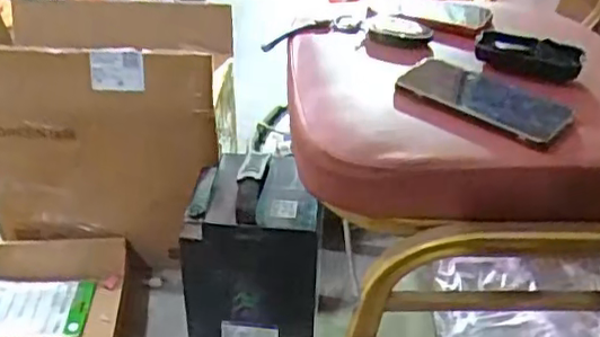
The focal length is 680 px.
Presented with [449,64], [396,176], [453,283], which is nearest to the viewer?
[396,176]

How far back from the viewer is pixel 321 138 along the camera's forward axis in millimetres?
642

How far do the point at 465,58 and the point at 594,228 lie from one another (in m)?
0.24

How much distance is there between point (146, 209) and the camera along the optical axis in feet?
3.65

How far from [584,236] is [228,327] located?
0.53 m

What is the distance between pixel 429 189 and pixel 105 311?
26.49 inches

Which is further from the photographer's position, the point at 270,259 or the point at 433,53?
the point at 270,259

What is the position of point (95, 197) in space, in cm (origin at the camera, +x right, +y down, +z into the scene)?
(-33.5, 4.8, 109.7)

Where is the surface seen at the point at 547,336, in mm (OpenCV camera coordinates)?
(365, 248, 1029)

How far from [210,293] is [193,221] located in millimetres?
116

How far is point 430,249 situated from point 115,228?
2.172 ft

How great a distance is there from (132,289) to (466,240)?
0.68 m

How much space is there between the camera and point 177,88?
36.81 inches

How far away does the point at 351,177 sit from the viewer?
0.64 m

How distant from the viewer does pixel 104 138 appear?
101.3cm

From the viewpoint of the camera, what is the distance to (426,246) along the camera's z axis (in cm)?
64.8

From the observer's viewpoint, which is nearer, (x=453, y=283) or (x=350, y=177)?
(x=350, y=177)

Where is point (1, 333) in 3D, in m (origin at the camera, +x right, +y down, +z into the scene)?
(-0.485, 0.268, 1.087)

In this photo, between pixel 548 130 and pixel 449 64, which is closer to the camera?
pixel 548 130

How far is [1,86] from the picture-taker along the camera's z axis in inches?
37.63

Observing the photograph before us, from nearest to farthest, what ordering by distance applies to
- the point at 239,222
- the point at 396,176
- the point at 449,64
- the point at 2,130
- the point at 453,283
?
the point at 396,176
the point at 449,64
the point at 239,222
the point at 2,130
the point at 453,283

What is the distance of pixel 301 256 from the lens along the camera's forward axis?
0.90 meters

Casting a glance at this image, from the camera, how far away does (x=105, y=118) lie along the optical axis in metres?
0.99
